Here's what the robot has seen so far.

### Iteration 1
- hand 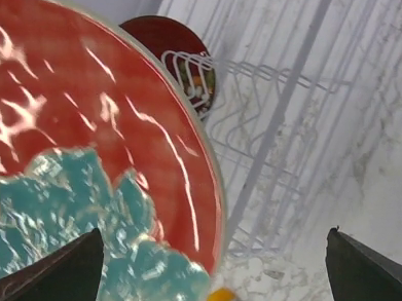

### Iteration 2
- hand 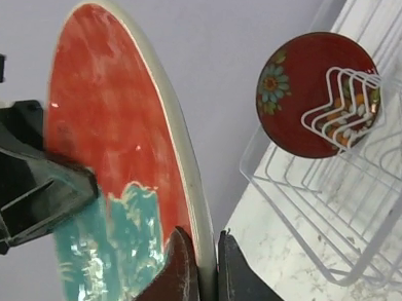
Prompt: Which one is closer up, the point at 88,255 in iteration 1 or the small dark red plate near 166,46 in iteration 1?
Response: The point at 88,255 in iteration 1.

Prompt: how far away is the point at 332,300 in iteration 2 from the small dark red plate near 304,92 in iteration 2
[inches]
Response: 10.3 inches.

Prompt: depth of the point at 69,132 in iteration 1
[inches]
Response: 8.4 inches.

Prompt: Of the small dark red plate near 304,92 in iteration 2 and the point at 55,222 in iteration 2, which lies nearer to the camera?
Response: The point at 55,222 in iteration 2.

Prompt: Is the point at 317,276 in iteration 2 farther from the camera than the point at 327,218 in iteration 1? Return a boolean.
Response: True

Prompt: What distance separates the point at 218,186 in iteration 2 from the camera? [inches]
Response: 33.7 inches.

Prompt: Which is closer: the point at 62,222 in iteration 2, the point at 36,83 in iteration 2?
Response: The point at 62,222 in iteration 2.

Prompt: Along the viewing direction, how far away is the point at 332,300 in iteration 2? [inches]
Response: 17.8 inches.

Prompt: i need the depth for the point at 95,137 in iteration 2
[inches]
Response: 9.2 inches.

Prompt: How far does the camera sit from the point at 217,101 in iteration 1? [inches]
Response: 21.7 inches.

